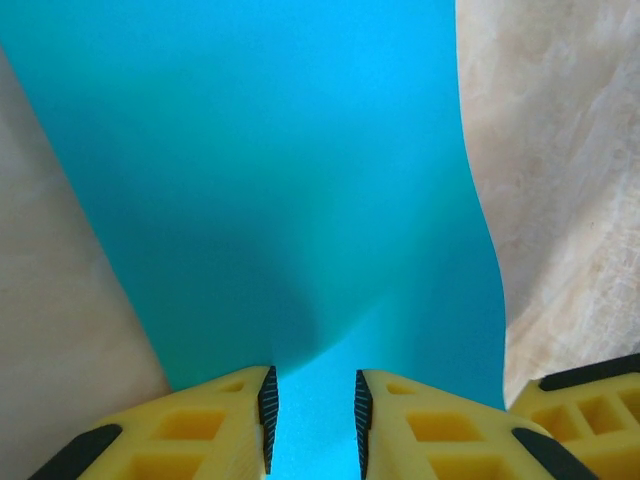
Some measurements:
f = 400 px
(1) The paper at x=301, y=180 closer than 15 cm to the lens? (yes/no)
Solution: yes
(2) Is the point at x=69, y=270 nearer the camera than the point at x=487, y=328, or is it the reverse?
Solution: The point at x=69, y=270, it seems.
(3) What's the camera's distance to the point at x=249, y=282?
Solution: Somewhere near 8 cm.
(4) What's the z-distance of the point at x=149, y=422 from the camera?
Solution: That's 7 cm.
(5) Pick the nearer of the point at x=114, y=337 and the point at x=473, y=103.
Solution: The point at x=114, y=337 is closest.
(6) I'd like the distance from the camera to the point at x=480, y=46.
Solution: Somewhere near 11 cm.
